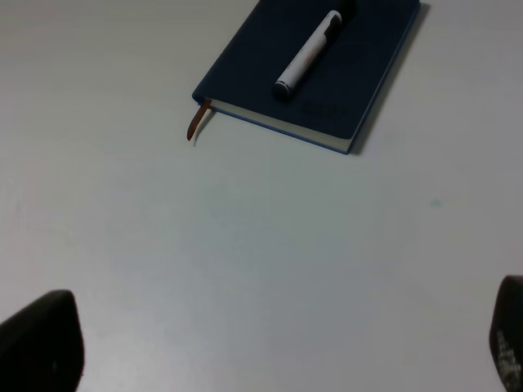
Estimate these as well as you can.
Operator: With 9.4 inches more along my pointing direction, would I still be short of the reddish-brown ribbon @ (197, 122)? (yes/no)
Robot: yes
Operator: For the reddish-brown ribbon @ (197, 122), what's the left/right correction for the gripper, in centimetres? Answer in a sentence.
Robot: With respect to the gripper tips, the lateral displacement of the reddish-brown ribbon @ (197, 122) is 6.2 centimetres left.
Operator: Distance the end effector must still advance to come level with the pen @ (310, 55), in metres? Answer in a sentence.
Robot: The approach depth from the fingertips to the pen @ (310, 55) is about 0.350 metres.
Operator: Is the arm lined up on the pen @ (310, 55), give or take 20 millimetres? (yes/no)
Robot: no
